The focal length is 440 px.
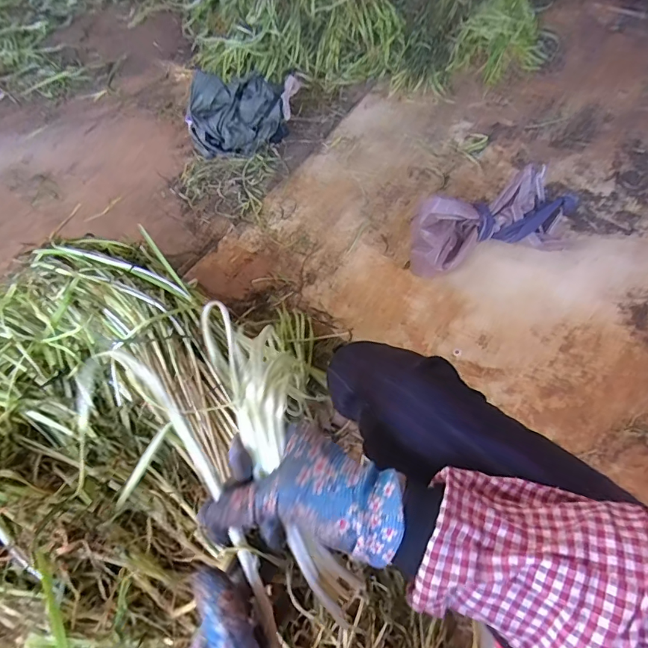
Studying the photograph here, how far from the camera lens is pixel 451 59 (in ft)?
3.95

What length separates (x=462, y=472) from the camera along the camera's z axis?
1.007 ft

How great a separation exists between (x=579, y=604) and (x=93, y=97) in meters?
1.51

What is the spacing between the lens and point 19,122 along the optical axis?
1.22m

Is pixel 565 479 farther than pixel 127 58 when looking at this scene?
No

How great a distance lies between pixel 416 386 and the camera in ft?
1.15

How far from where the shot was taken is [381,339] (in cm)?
83.5

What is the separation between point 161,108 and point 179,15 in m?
0.48

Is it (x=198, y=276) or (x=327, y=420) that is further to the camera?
(x=198, y=276)

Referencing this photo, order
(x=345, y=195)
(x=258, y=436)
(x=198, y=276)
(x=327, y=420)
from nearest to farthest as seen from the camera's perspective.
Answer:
(x=258, y=436)
(x=327, y=420)
(x=198, y=276)
(x=345, y=195)

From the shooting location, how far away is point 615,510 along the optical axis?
29.6 centimetres

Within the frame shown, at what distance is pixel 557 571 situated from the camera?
26.6cm

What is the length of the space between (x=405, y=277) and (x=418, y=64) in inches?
26.97

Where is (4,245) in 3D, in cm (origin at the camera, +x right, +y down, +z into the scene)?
(-70.5, -17.3, 96.2)

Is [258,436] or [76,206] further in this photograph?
[76,206]

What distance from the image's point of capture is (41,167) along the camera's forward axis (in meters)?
1.09

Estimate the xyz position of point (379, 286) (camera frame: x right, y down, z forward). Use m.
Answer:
(0.113, -0.076, 0.883)

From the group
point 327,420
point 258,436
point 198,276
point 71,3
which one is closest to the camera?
point 258,436

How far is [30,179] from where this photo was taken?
107.2cm

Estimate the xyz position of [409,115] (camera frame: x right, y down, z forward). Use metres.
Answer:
(0.222, -0.543, 1.136)

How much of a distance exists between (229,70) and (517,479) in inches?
53.09

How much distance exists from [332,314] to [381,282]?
124 mm

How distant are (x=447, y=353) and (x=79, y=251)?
64.2 centimetres
